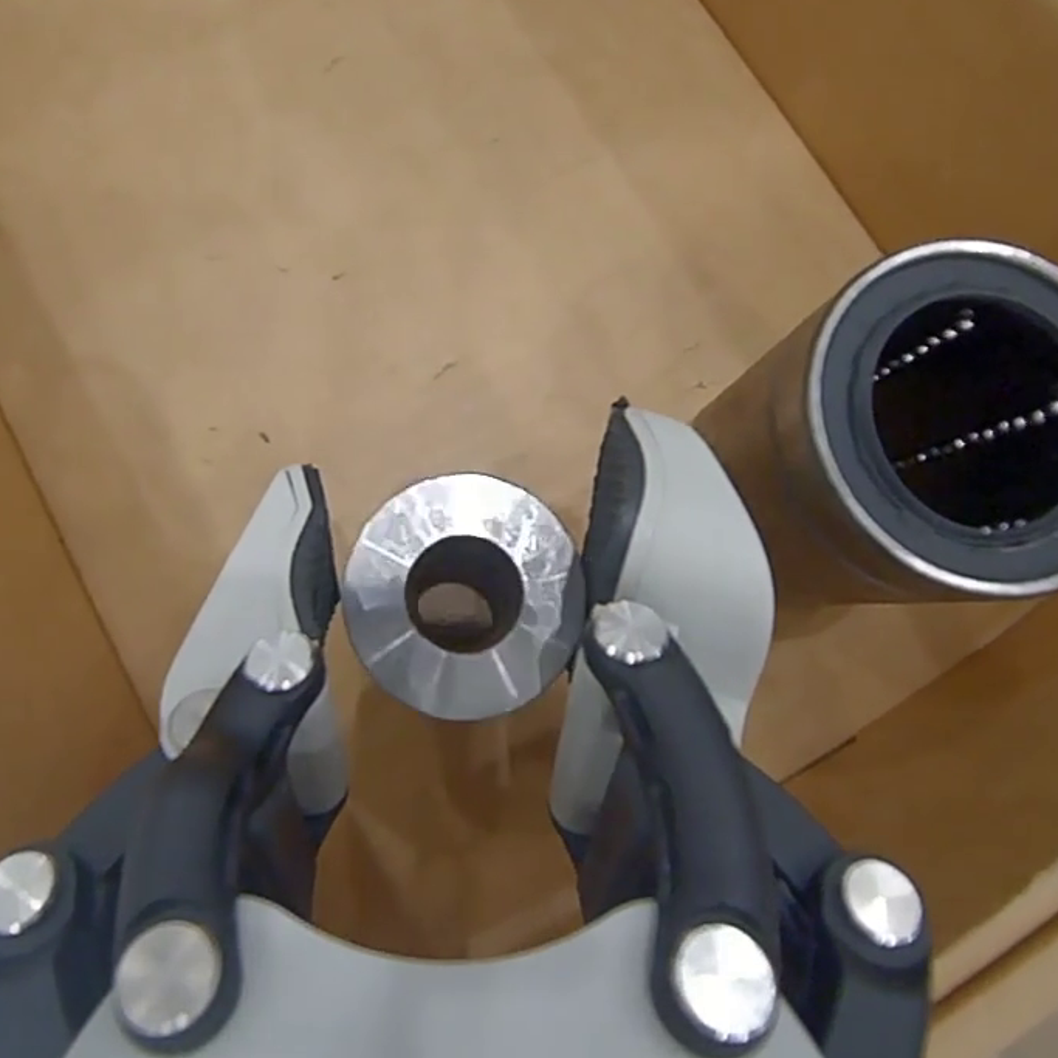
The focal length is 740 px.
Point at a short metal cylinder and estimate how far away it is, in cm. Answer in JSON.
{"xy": [956, 429], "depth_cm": 12.3}
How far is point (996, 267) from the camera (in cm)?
10.4
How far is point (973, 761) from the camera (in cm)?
12.6
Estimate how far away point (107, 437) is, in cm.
16.9
